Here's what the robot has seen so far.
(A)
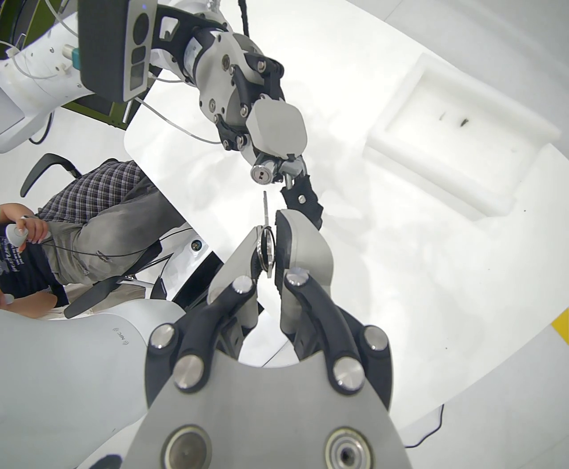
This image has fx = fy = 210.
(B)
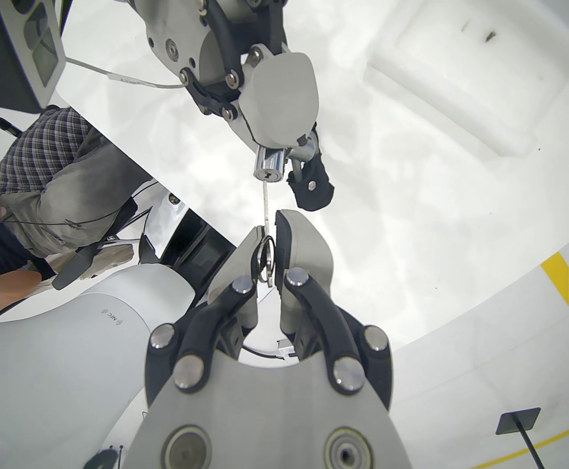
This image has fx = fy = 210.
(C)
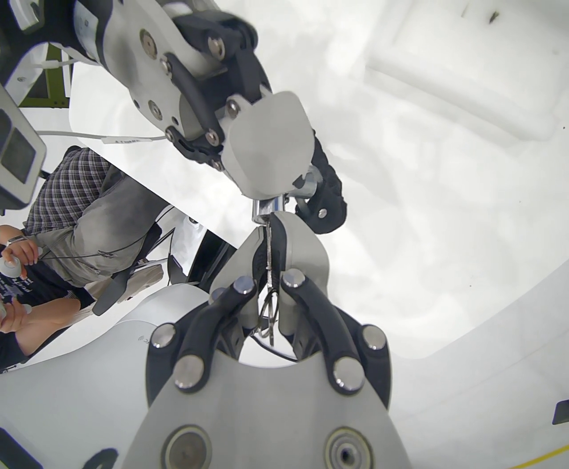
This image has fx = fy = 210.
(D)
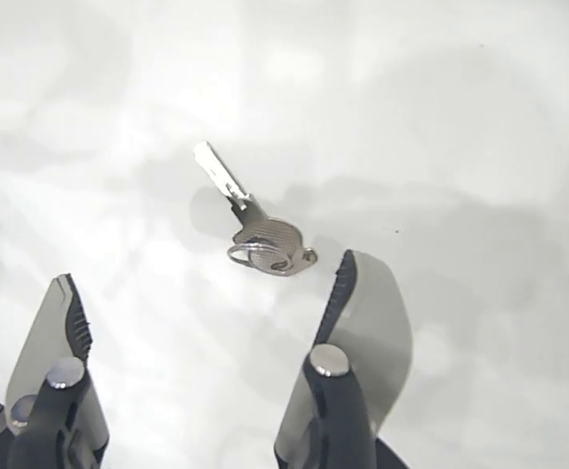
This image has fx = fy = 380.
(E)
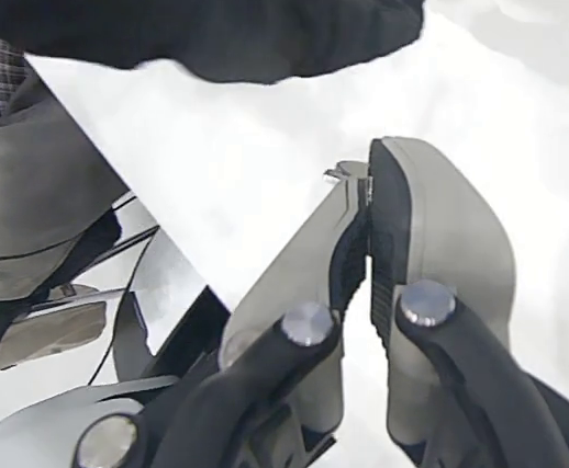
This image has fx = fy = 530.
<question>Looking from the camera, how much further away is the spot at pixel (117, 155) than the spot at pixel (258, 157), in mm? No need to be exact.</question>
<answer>89 millimetres</answer>
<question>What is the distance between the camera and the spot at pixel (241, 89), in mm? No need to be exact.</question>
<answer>403 millimetres</answer>
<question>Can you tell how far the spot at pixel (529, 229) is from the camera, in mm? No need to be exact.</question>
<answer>306 millimetres</answer>
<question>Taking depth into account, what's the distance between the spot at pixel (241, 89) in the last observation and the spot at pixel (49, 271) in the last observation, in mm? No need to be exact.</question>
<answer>566 millimetres</answer>
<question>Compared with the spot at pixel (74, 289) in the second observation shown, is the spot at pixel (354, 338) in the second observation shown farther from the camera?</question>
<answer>no</answer>
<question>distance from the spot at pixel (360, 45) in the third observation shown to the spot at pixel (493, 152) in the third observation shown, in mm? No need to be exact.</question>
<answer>250 millimetres</answer>
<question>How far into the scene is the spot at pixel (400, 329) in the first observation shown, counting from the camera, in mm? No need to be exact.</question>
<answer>400 millimetres</answer>
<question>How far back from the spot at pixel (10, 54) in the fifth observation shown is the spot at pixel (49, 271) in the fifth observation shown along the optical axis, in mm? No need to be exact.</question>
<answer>159 millimetres</answer>
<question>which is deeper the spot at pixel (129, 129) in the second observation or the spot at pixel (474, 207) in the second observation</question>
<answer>the spot at pixel (129, 129) in the second observation</answer>
